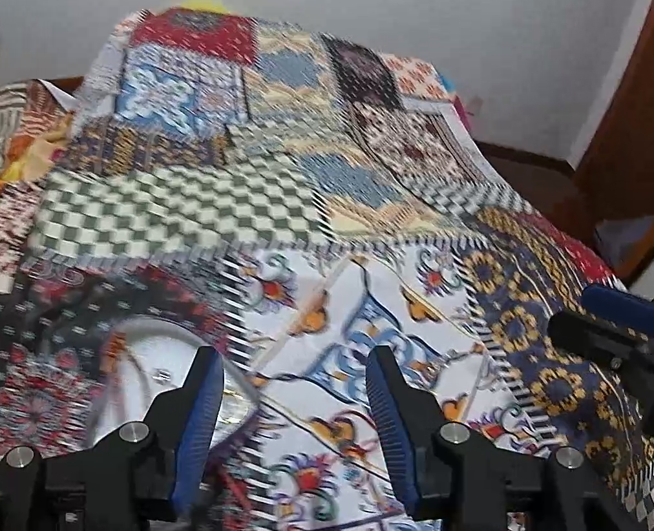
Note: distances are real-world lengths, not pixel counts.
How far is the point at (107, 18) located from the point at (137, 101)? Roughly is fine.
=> 105 centimeters.
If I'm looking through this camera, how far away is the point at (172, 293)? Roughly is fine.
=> 27 centimeters.
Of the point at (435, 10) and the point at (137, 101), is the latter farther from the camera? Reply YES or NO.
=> NO.
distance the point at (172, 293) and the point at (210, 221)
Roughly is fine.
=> 7 centimeters.
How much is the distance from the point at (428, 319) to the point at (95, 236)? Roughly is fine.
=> 28 centimeters.
